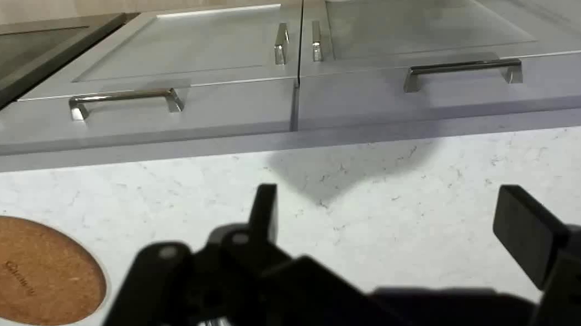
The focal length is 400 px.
Operator: How far does the cork mat seen at (27,270) lie from the point of view of this shot in mm? Digits only.
Robot: 490
Operator: Is the camera more than 200 mm away from pixel (517,268)?
Robot: Yep.
Operator: Pick the nearer of pixel (288,59) and pixel (170,21).
Robot: pixel (288,59)
Operator: the depth at pixel (356,91) in mm? Digits only.
Robot: 534
Operator: How far are the cork mat seen at (27,270) and pixel (509,109) from each other in mm? Digits only.
Robot: 587
Operator: Quick one: pixel (346,6) or pixel (313,140), which is farther out from the camera?
Robot: pixel (346,6)
Operator: Find the depth of pixel (509,109). (Unit: mm) Digits only.
Robot: 448
